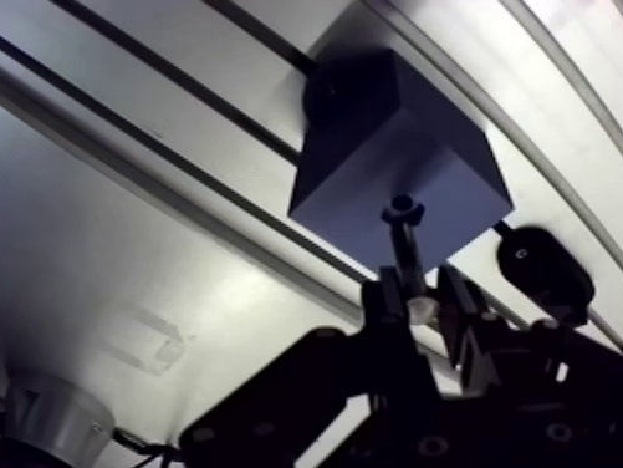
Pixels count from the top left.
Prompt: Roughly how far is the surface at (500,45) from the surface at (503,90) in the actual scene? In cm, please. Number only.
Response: 2.6

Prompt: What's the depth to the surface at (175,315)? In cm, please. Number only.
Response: 37.1

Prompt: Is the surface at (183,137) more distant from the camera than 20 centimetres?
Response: Yes

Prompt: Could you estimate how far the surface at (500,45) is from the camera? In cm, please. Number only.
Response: 21.9

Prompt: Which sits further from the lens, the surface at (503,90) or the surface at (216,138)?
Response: surface at (216,138)

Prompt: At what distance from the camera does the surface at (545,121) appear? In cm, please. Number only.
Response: 24.3

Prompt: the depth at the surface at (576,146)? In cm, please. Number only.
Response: 25.1

